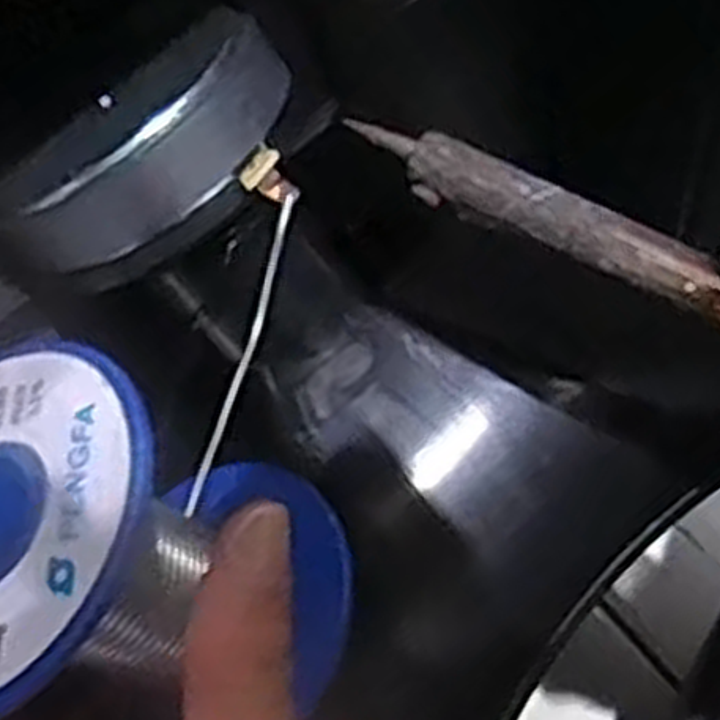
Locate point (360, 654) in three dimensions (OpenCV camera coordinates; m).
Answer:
(0.000, 0.073, 0.305)

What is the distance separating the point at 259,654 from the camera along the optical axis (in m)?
0.22

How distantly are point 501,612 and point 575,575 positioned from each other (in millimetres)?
21

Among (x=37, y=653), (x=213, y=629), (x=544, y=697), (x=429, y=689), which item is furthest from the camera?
(x=544, y=697)

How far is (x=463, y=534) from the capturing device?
0.32 m

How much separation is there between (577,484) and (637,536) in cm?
2.1

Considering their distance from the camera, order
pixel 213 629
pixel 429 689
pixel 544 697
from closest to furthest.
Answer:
pixel 213 629, pixel 429 689, pixel 544 697

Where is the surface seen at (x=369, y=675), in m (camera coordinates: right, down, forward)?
(0.003, 0.078, 0.302)

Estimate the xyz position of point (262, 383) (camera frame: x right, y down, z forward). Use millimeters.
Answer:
(-25, 6, 321)

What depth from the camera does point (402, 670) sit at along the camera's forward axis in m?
0.30

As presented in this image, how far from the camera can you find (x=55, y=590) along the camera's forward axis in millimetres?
190

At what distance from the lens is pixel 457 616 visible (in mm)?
309

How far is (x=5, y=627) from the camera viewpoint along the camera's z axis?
0.19 meters

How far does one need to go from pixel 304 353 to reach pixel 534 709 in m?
0.39

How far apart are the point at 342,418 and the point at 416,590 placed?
0.05 metres

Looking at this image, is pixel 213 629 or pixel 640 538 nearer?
pixel 213 629

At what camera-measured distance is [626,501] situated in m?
0.31

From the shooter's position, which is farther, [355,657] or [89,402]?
[355,657]

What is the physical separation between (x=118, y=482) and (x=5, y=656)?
3.0 centimetres

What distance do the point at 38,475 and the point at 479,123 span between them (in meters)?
0.25

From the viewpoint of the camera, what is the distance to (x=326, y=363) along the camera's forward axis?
0.33 m

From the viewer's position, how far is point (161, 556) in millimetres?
221

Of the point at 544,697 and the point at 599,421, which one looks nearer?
the point at 599,421
